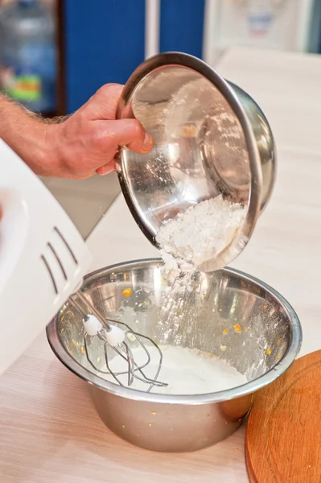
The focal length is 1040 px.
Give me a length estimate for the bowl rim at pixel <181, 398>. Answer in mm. 217
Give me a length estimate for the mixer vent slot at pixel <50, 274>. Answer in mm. 35
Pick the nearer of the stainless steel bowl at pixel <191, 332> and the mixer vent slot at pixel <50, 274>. mixer vent slot
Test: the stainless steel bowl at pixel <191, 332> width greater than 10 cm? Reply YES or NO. YES
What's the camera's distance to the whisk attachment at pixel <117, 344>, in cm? 101.9
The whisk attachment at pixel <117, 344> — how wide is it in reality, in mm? 52
